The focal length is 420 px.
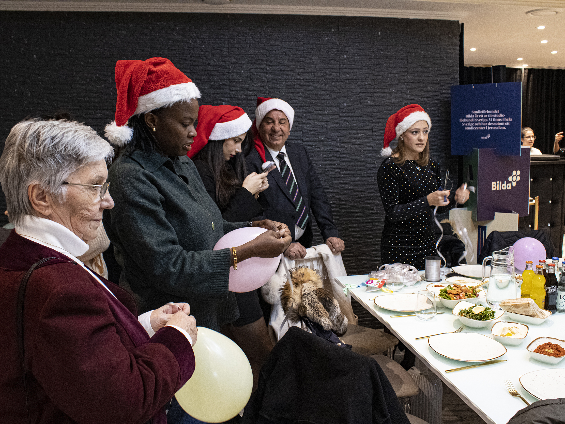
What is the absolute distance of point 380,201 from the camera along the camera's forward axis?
152 inches

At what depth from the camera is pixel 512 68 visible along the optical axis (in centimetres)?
812

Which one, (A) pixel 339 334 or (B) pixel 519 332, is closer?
(B) pixel 519 332

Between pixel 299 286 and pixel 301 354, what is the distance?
2.02ft

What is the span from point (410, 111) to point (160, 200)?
204 cm

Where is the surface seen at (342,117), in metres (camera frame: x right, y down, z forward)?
(0.52, -0.82, 3.69)

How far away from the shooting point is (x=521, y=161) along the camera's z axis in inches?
129

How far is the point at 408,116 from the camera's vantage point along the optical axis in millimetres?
2789

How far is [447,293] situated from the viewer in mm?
1955

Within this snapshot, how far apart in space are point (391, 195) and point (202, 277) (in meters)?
1.61

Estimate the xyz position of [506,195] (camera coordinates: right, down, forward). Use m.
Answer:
(1.74, -0.13, 3.27)

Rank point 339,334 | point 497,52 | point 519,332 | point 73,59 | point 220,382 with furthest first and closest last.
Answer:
point 497,52
point 73,59
point 339,334
point 519,332
point 220,382

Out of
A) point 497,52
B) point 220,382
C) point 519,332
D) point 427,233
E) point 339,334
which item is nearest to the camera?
point 220,382

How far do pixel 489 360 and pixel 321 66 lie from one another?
9.31 ft

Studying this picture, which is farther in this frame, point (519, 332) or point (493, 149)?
point (493, 149)

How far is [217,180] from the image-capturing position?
221 centimetres

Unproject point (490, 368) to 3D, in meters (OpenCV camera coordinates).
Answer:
(0.68, 0.51, 1.37)

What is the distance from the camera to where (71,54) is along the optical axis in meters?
3.27

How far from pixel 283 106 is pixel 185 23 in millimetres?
1241

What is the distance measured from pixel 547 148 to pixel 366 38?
6801mm

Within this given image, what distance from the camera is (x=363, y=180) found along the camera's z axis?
380 centimetres

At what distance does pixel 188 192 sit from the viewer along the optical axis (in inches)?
60.7

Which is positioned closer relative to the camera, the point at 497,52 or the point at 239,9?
the point at 239,9
